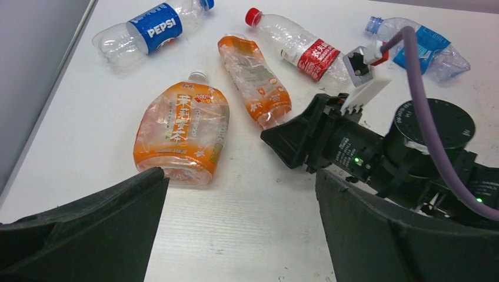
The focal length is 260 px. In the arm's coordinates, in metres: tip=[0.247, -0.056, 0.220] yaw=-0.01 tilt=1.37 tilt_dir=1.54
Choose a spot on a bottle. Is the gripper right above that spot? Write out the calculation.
Bottle: pixel (184, 123)
Spot straight below the gripper: (229, 231)
Offset right in the picture ≈ -0.069 m
Offset up in the picture ≈ 0.133 m
Picture right, in the arm's axes = (cos(yaw), sin(yaw)) = (cos(-0.01), sin(-0.01)) = (1.000, -0.010)
Picture up, in the arm's axes = (-sin(yaw), cos(yaw)) = (0.010, 1.000)
Move = offset right × picture right + offset up × picture up = -0.069 × (1.000, -0.010) + 0.133 × (0.010, 1.000) = (-0.068, 0.134) m
Goal = tip + move = (0.247, -0.056) + (-0.068, 0.134) = (0.179, 0.078) m
Distance to move = √((-0.068)² + 0.134²) = 0.150 m
Lined up (within 0.02 m)? 0.150 ≥ 0.02, so no
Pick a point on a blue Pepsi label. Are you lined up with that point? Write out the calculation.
Blue Pepsi label: pixel (158, 24)
Spot straight below the gripper: (229, 231)
Offset right in the picture ≈ -0.135 m
Offset up in the picture ≈ 0.320 m
Picture right, in the arm's axes = (cos(yaw), sin(yaw)) = (cos(-0.01), sin(-0.01)) = (1.000, -0.010)
Picture up, in the arm's axes = (-sin(yaw), cos(yaw)) = (0.010, 1.000)
Move = offset right × picture right + offset up × picture up = -0.135 × (1.000, -0.010) + 0.320 × (0.010, 1.000) = (-0.132, 0.321) m
Goal = tip + move = (0.247, -0.056) + (-0.132, 0.321) = (0.115, 0.265) m
Distance to move = √((-0.132)² + 0.321²) = 0.347 m
Lined up (within 0.02 m)? 0.347 ≥ 0.02, so no
